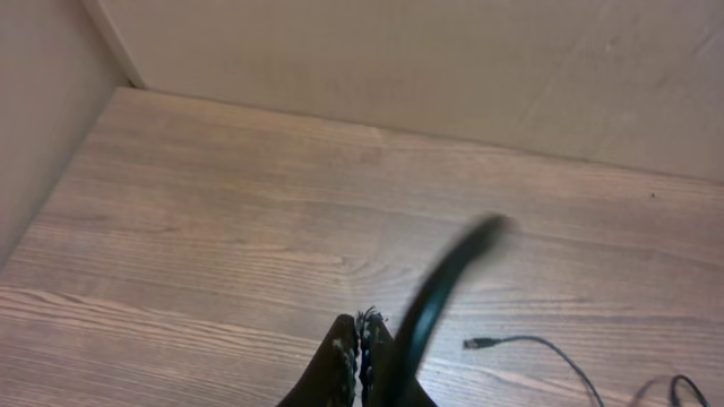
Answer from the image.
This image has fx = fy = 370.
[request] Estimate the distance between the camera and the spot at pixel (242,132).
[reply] The depth is 64.8 centimetres.
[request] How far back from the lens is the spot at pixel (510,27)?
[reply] About 47.1 centimetres.
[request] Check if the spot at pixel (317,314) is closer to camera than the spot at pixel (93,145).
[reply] Yes
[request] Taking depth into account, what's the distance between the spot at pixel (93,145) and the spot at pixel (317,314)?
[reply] About 48.2 centimetres, straight-line.
